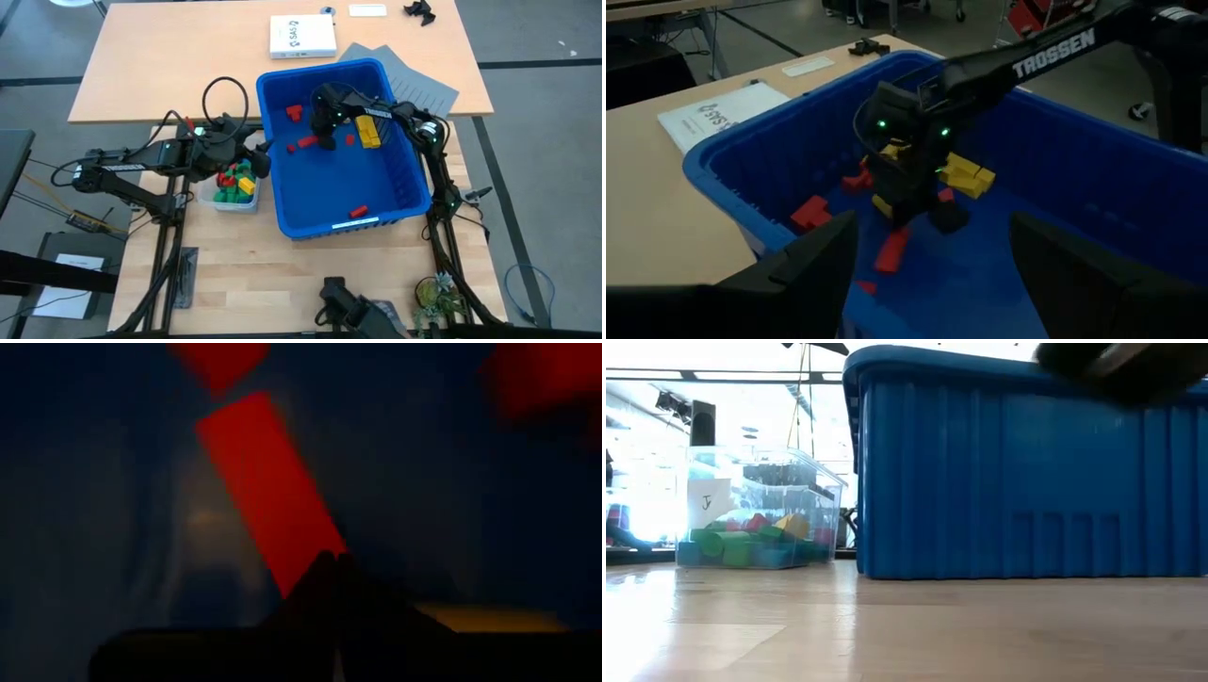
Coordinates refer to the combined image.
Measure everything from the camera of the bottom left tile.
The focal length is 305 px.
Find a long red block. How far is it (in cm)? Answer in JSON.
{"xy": [264, 492], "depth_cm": 11.7}
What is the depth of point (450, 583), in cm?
11.8
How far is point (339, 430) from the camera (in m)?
0.12
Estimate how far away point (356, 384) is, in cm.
12.5
